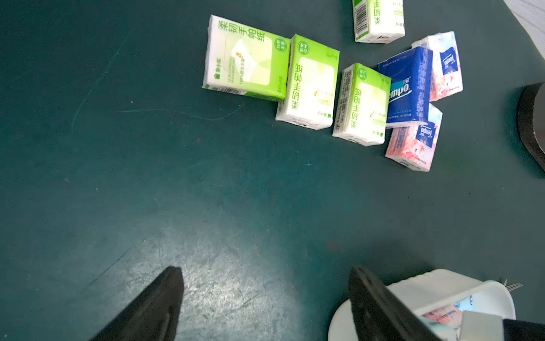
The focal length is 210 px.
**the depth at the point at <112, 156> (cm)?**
Close to 17.1 centimetres.

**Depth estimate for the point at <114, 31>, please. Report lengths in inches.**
Estimated at 6.5 inches.

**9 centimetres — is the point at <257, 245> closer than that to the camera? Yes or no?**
No.

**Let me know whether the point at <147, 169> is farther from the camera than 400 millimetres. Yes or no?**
No.

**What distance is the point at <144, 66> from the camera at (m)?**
Roughly 0.175 metres from the viewpoint.

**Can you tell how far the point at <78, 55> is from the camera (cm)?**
15.9 centimetres.

